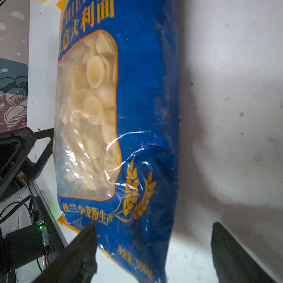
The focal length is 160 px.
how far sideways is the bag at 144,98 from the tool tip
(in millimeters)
left: 7
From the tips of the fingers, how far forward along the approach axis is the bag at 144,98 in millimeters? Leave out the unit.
34
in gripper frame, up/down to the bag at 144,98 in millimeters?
up: 66
